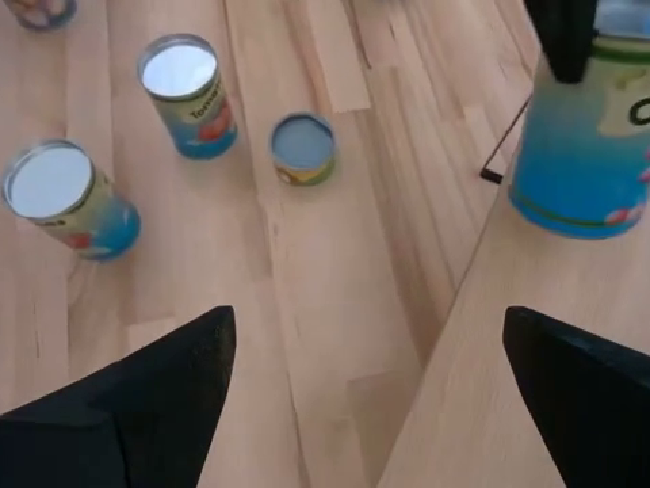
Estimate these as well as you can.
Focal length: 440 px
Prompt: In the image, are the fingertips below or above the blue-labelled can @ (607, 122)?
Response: The fingertips appear below the blue-labelled can @ (607, 122) in the image.

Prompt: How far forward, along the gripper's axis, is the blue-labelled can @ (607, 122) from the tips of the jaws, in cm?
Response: The blue-labelled can @ (607, 122) is 10 cm ahead.

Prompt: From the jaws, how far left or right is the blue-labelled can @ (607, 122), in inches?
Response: My estimate is 4 in to the right.

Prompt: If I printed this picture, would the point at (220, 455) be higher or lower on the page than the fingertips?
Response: The point at (220, 455) is lower in the picture.

